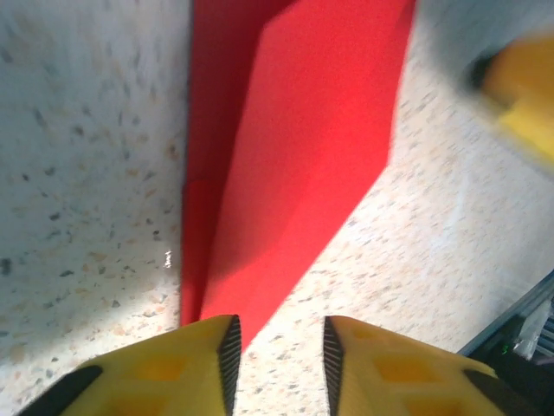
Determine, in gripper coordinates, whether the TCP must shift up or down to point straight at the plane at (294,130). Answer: up
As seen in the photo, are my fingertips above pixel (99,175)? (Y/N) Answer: N
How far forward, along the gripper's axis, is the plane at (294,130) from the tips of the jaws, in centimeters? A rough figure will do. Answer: roughly 5 cm
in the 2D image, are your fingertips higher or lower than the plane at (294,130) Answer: lower
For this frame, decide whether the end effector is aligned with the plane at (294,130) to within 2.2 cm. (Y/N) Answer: N
